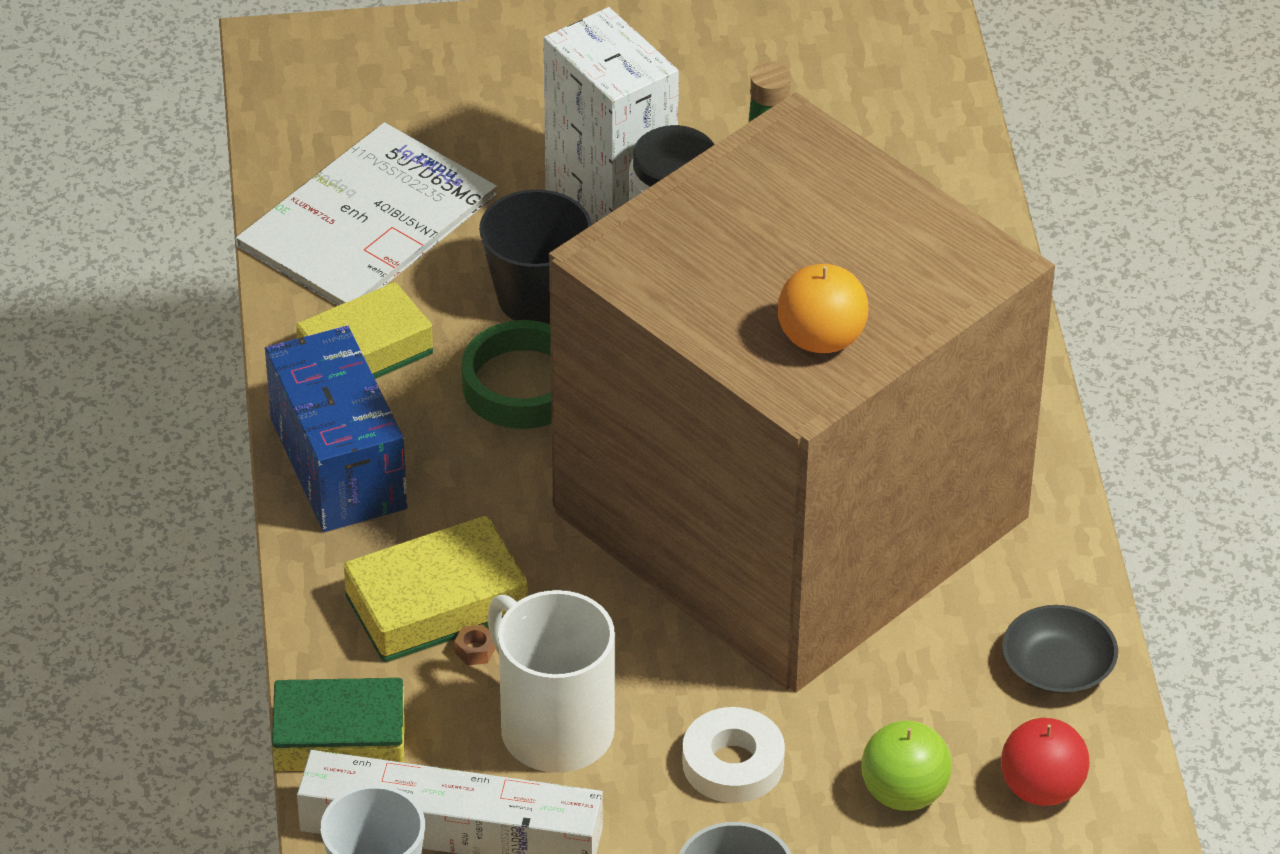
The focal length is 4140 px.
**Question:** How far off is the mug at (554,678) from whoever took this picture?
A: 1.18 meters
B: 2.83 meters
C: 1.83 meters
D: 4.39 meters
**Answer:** B: 2.83 meters

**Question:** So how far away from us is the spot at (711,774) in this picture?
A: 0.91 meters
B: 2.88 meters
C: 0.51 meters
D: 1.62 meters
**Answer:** B: 2.88 meters

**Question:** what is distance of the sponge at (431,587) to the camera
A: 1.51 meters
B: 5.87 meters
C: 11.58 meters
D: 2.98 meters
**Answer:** D: 2.98 meters

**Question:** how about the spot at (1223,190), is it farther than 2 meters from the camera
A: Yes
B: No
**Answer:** A: Yes

